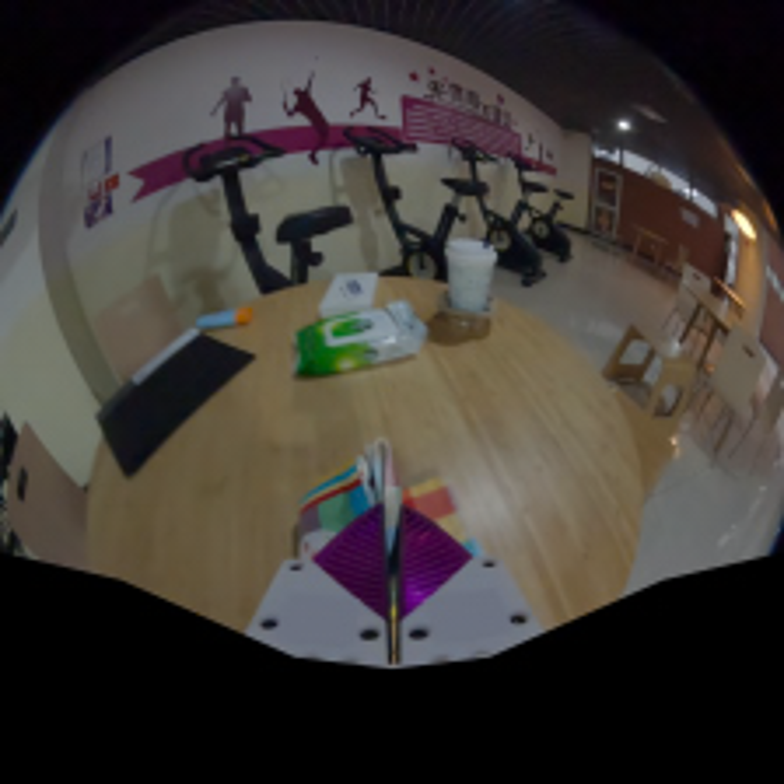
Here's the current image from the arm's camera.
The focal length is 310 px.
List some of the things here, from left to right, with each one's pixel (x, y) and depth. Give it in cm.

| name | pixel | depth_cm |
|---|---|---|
| black folder | [141, 418] | 38.8 |
| black exercise bike | [246, 152] | 105.4 |
| green wet wipes package | [341, 344] | 45.9 |
| white box | [348, 292] | 62.7 |
| black exercise bike | [421, 253] | 195.3 |
| white plastic cup | [470, 264] | 46.6 |
| black exercise bike | [516, 253] | 268.1 |
| black exercise bike | [544, 229] | 328.6 |

